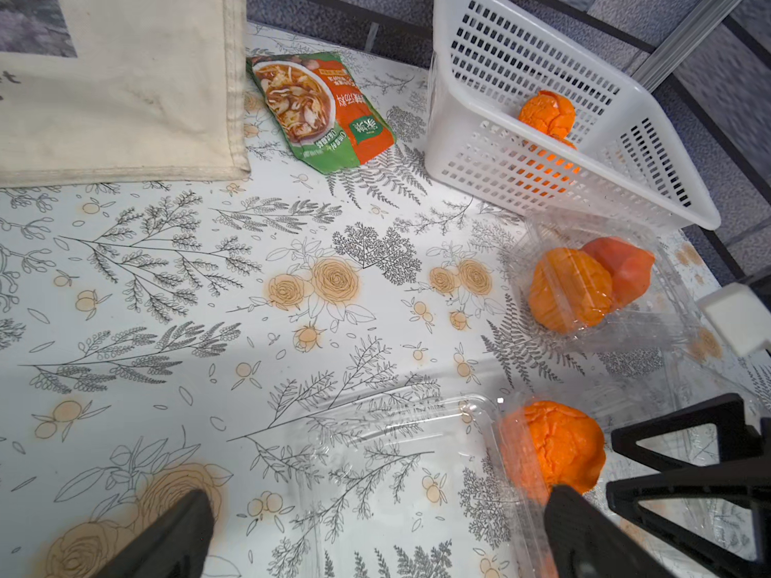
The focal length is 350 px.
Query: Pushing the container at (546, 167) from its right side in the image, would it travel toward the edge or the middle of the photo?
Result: the middle
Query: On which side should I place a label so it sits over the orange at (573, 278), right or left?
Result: right
